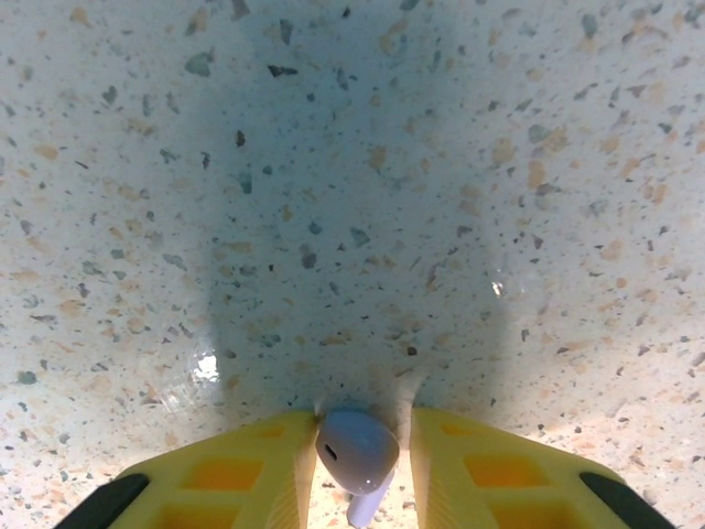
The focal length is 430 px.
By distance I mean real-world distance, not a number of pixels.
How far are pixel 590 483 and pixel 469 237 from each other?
1.61 inches

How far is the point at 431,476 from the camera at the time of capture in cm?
7.2

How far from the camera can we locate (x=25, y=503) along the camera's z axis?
0.099 meters

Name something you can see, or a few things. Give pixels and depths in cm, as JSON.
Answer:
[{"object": "lilac earbud", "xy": [356, 450], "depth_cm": 8.3}]

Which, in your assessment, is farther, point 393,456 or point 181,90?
point 393,456

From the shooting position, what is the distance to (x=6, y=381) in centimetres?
8.6

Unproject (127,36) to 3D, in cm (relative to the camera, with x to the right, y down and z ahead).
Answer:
(-3.3, -3.3, 6.2)

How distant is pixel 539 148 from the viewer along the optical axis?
69 mm

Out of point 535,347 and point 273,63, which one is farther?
point 535,347

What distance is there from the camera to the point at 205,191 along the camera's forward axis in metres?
0.071

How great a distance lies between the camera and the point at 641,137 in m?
0.068

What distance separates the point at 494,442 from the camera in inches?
2.88

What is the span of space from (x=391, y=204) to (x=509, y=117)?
0.89 inches

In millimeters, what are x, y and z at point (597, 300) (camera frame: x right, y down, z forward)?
(46, 6, 80)

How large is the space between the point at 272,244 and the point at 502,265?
0.041 meters

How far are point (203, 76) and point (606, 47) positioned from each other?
0.060 meters

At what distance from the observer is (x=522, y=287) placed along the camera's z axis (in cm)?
7.9
